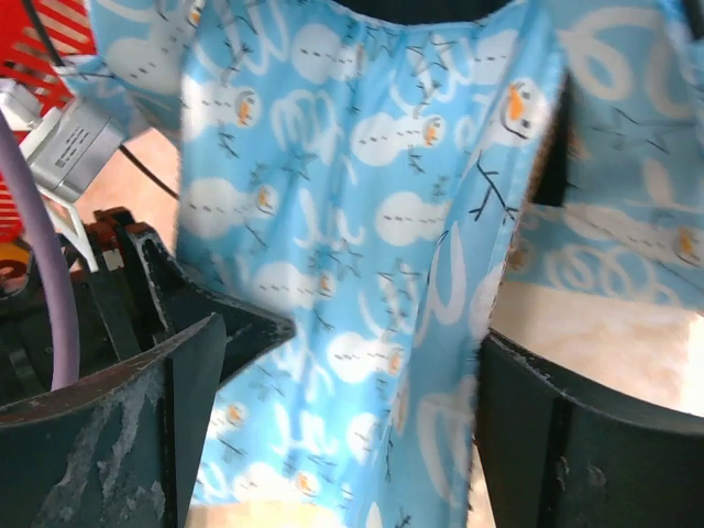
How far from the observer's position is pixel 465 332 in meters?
0.124

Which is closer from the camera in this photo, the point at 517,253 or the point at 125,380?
the point at 125,380

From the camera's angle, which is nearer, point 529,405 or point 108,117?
point 529,405

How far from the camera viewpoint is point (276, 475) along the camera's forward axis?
0.969 feet

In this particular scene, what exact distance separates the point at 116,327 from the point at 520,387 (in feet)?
0.592

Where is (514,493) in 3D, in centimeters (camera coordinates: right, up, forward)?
(3.8, -5.3, 10.1)

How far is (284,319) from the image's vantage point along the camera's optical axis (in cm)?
26.0

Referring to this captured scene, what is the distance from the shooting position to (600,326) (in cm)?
24.0

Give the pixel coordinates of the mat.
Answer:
[330, 264]

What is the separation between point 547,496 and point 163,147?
1.385 feet

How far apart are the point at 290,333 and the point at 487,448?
16.4 centimetres

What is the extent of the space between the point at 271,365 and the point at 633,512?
236mm

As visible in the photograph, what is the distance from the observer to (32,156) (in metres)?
0.176

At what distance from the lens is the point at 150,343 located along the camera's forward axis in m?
0.212

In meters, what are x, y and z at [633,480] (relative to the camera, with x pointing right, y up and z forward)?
(0.040, -0.030, 0.060)

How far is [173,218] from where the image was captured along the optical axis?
399 millimetres

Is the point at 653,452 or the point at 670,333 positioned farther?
the point at 670,333

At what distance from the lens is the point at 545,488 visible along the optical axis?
85 mm
